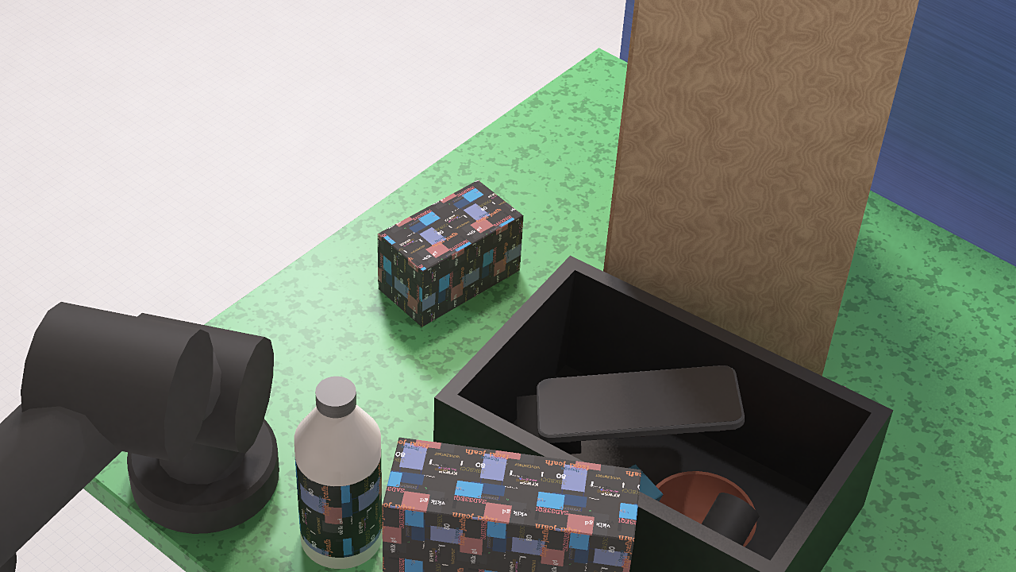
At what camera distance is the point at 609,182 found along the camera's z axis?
168.4 centimetres

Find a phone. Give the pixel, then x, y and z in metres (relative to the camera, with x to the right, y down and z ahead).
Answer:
(639,404), at (0.104, 0.094, 1.324)

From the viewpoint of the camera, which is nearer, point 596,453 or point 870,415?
point 870,415

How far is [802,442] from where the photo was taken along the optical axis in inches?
54.32

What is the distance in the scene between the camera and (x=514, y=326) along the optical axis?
1.365m

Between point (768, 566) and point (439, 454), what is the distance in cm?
25.4

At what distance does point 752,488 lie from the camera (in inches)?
55.31

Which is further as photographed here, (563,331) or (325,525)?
(563,331)

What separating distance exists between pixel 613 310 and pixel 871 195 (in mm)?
402

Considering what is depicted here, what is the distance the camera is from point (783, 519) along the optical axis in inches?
54.46

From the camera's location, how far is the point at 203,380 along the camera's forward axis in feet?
3.818

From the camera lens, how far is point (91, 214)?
105.82 inches

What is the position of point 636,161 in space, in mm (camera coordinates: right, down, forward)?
(104, -101, 1357)

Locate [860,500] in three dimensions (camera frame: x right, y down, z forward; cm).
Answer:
(28.8, 17.6, 137.1)

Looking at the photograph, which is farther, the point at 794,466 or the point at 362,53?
the point at 362,53

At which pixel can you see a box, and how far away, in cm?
(449, 252), 149.7 cm

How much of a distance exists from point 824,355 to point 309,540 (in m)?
0.485

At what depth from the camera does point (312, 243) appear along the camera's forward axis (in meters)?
2.663

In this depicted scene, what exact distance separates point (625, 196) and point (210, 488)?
41.1cm
